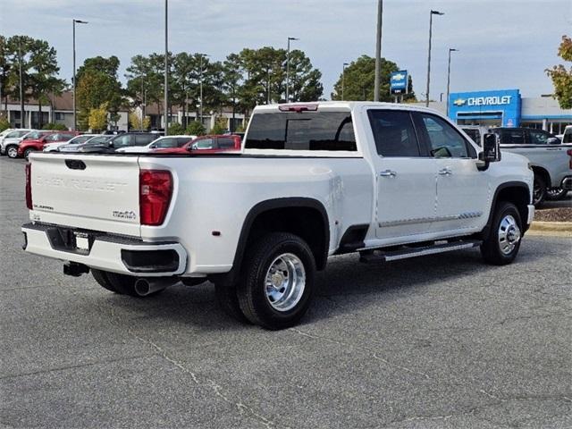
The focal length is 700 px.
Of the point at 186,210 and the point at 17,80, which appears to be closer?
the point at 186,210

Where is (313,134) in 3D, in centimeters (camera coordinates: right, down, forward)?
(29, -84, 739)

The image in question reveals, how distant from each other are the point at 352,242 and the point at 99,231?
2420mm

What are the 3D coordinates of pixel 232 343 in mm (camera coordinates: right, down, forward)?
(-413, 1003, 5469)

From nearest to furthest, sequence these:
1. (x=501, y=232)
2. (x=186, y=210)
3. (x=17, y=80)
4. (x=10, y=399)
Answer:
(x=10, y=399) < (x=186, y=210) < (x=501, y=232) < (x=17, y=80)

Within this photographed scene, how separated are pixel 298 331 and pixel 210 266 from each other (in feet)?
3.42

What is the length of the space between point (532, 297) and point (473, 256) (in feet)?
7.60

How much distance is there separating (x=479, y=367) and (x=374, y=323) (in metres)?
1.27

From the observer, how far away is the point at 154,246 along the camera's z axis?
16.7 feet

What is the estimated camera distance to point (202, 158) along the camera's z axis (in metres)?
5.29

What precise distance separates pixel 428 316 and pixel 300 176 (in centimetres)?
174

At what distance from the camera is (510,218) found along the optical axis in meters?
8.87

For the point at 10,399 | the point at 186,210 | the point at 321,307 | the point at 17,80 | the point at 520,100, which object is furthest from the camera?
the point at 17,80

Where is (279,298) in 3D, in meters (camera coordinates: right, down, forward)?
(-0.06, 0.71, 5.92)

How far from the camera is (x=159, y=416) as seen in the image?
13.3 ft

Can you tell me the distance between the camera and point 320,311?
6.50 metres

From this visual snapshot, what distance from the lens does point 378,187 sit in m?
6.77

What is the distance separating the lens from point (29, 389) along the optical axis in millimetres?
4473

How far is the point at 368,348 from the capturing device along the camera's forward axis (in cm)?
538

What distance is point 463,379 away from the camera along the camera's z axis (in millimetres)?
4738

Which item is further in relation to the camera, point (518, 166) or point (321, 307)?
point (518, 166)

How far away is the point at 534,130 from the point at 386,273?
40.1 ft

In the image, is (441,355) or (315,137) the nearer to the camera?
(441,355)
